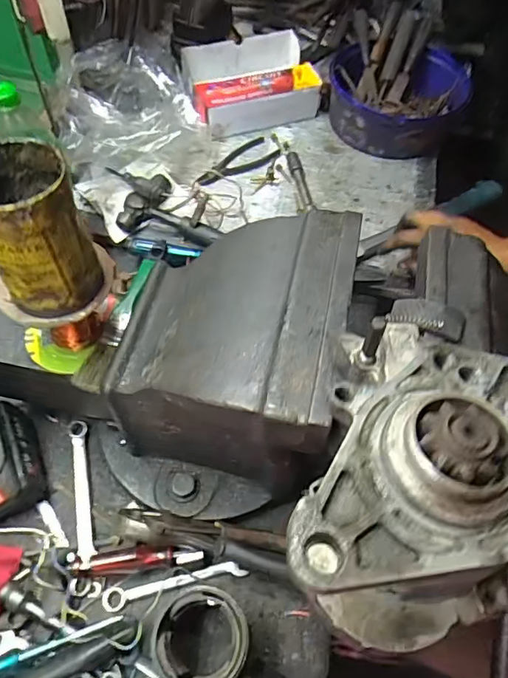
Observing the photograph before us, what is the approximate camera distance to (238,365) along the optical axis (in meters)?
0.36

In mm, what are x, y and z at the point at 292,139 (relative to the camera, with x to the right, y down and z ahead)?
(67, -344, 865)

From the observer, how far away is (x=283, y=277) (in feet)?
1.29

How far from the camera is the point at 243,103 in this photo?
2.670 feet

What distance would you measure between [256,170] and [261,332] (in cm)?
50.9

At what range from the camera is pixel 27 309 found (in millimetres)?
408

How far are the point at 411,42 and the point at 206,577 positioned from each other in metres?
0.91

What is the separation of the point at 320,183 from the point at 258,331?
1.697ft

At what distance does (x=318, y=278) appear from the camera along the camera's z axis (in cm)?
38.2

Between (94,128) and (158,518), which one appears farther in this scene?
(94,128)

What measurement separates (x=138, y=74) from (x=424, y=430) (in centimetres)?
78.1

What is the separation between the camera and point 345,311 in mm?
365

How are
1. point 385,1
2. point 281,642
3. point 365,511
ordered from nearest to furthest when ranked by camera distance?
1. point 365,511
2. point 281,642
3. point 385,1

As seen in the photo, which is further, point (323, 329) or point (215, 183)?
point (215, 183)

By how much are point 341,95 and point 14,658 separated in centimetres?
85.8

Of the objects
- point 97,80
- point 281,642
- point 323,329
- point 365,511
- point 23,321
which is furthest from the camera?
point 97,80

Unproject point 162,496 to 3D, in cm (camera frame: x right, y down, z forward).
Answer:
(-9.6, 16.5, 52.6)

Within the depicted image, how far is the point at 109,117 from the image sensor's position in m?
0.69

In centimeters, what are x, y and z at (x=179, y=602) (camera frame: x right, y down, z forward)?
(-6.4, 22.6, 43.2)

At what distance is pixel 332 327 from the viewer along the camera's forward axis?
0.36 meters

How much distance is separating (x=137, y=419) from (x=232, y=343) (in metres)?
0.14

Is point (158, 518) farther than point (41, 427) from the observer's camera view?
No

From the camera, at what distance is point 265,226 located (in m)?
0.44
